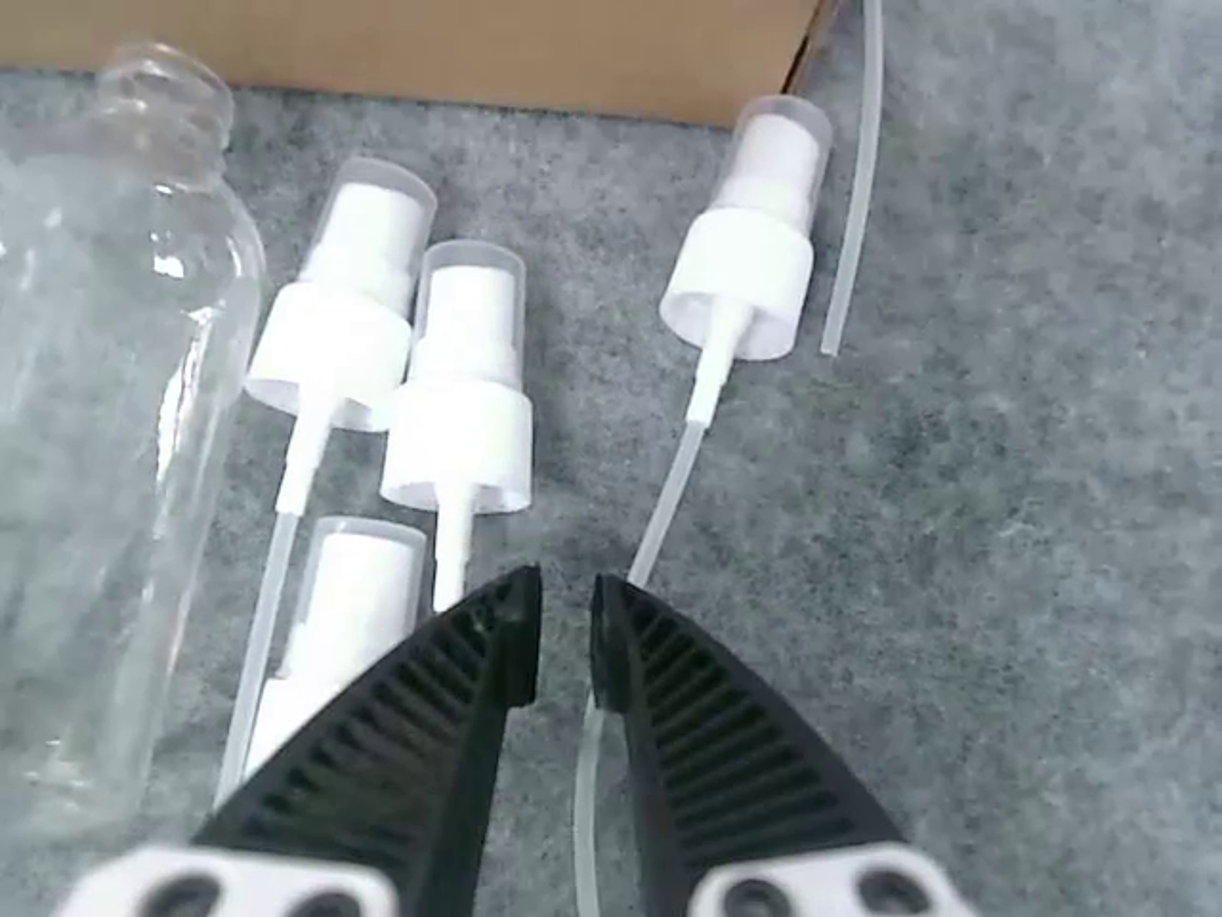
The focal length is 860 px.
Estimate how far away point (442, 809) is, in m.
0.09
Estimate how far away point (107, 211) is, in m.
0.15
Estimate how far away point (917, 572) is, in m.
0.15
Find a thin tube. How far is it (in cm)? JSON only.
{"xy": [863, 155], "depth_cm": 16.1}
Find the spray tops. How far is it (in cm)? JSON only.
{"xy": [461, 405], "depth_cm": 13.4}
